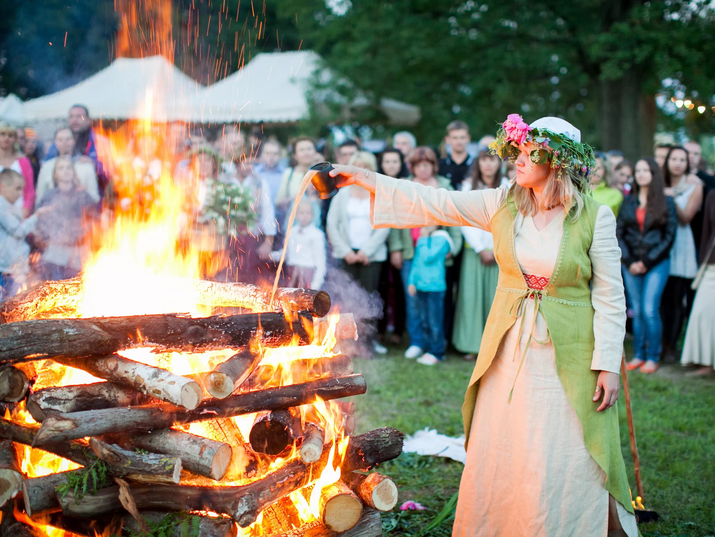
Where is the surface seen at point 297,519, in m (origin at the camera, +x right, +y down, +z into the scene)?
(-0.30, 1.25, 3.39)

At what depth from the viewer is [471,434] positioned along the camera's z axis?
3.52 m

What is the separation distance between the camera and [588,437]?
3168 mm

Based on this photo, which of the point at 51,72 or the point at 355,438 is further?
the point at 51,72

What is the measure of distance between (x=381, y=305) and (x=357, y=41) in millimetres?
9698

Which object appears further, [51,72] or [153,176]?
[51,72]

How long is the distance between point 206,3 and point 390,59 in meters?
13.0

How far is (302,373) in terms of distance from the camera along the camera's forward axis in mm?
3567

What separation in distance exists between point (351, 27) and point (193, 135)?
8.29 meters

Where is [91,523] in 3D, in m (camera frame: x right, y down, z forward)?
(-1.21, 1.16, 3.11)

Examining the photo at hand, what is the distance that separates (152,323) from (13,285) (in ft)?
16.6

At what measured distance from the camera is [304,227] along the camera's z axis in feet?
25.7

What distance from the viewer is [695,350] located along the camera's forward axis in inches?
294

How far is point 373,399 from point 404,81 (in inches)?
477

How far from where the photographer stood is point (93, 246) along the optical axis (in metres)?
7.02

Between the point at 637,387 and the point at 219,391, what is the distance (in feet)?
17.1

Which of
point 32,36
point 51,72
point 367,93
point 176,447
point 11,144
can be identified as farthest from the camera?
point 51,72

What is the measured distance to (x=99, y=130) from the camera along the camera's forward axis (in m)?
11.0

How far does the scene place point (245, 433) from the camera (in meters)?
3.34

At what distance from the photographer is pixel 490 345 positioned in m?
3.41

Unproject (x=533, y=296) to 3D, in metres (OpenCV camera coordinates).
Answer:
(0.87, 0.14, 3.31)

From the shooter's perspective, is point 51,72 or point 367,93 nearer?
point 367,93

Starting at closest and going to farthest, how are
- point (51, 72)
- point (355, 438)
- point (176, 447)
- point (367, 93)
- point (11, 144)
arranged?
point (176, 447)
point (355, 438)
point (11, 144)
point (367, 93)
point (51, 72)
